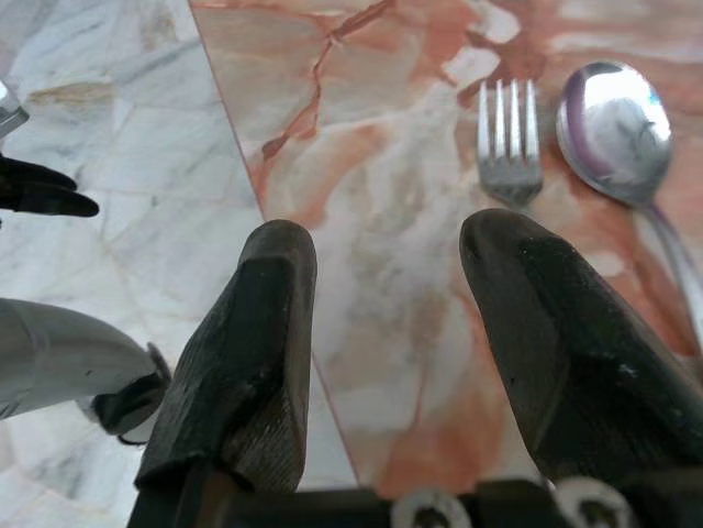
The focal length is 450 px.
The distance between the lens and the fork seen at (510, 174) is 17 centimeters.
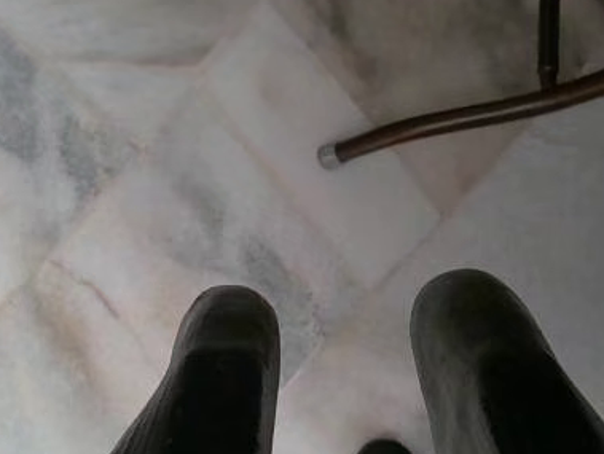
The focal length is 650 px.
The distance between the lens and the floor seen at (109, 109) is 74 centimeters.
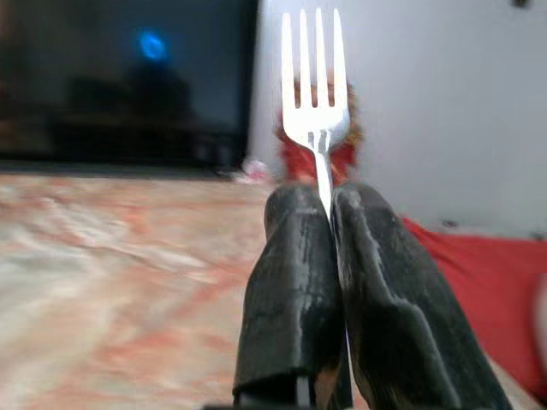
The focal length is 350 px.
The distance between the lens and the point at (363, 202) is 8 centimeters.
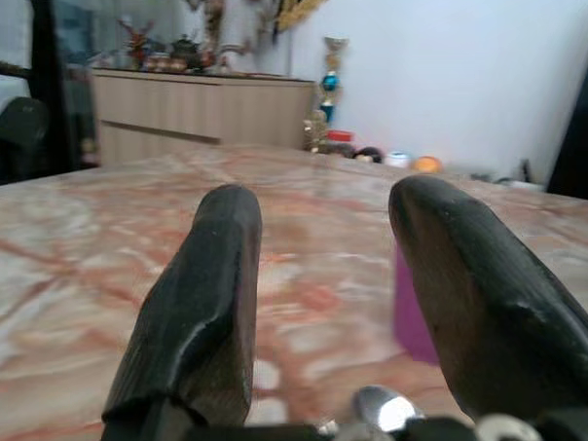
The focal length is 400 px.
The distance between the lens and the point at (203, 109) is 118 centimeters.
